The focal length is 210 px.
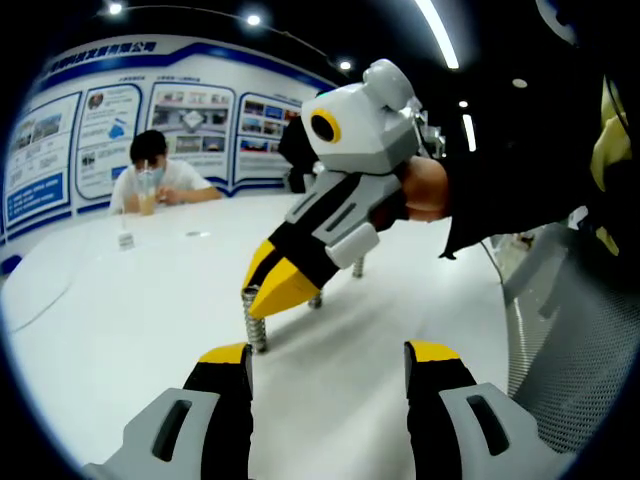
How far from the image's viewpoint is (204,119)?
1.623m

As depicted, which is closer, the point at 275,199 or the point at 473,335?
the point at 473,335

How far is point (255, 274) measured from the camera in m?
0.150

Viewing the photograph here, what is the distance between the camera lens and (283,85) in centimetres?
211.1

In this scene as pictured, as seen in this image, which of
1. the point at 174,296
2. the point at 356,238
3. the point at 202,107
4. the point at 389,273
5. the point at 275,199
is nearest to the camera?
the point at 356,238

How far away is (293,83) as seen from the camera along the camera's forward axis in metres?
2.194

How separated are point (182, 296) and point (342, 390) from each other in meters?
0.208

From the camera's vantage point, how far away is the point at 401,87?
100 mm

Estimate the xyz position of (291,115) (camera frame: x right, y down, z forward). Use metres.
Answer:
(-0.437, -1.713, 2.397)

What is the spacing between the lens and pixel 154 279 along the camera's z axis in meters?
0.230

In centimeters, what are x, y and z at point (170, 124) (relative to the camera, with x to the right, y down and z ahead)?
(-147.0, -115.4, 137.3)

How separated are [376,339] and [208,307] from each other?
181 millimetres

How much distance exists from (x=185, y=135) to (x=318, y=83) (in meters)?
2.064

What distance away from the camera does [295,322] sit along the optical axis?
0.202 meters

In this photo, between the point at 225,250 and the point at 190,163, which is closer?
the point at 225,250

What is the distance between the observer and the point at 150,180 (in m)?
0.566

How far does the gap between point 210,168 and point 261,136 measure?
733 millimetres
